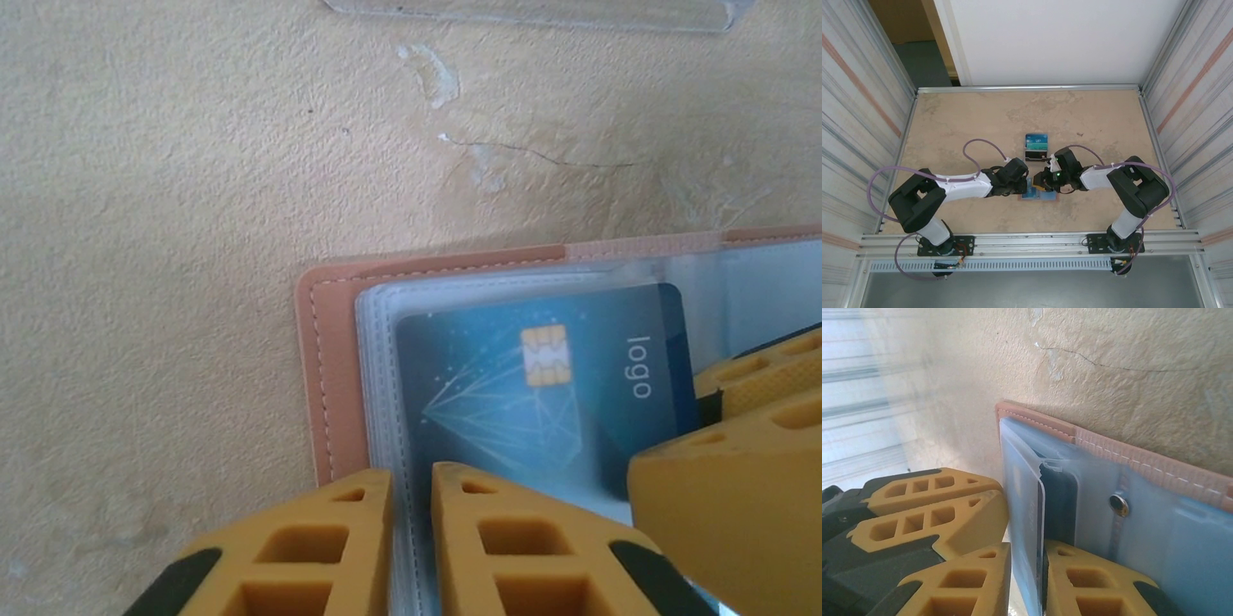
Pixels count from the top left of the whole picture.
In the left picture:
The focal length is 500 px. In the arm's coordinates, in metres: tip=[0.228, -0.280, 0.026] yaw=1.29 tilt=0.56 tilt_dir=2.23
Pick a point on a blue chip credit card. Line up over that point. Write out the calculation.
Blue chip credit card: pixel (514, 386)
Spot straight below the gripper: (410, 488)
Offset right in the image ≈ 0.020 m
Offset up in the image ≈ 0.018 m
Image right, in the arm's axes = (cos(yaw), sin(yaw)) = (cos(1.29), sin(1.29)) = (0.277, 0.961)
Image up, in the arm's axes = (-sin(yaw), cos(yaw)) = (-0.961, 0.277)
Move = offset right × image right + offset up × image up = 0.020 × (0.277, 0.961) + 0.018 × (-0.961, 0.277) = (-0.012, 0.024) m
Goal = tip + move = (0.228, -0.280) + (-0.012, 0.024) = (0.216, -0.256) m
Distance to move = √((-0.012)² + 0.024²) = 0.027 m
Lined up to begin with (within 0.02 m)? 0.027 ≥ 0.02, so no
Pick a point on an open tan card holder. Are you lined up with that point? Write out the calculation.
Open tan card holder: pixel (332, 373)
Spot straight below the gripper: (410, 488)
Offset right in the image ≈ -0.013 m
Offset up in the image ≈ 0.020 m
Image right, in the arm's axes = (cos(yaw), sin(yaw)) = (cos(1.29), sin(1.29)) = (0.277, 0.961)
Image up, in the arm's axes = (-sin(yaw), cos(yaw)) = (-0.961, 0.277)
Move = offset right × image right + offset up × image up = -0.013 × (0.277, 0.961) + 0.020 × (-0.961, 0.277) = (-0.023, -0.007) m
Goal = tip + move = (0.228, -0.280) + (-0.023, -0.007) = (0.205, -0.287) m
Distance to move = √((-0.023)² + (-0.007)²) = 0.024 m
Lined up (within 0.02 m)? 0.024 ≥ 0.02, so no
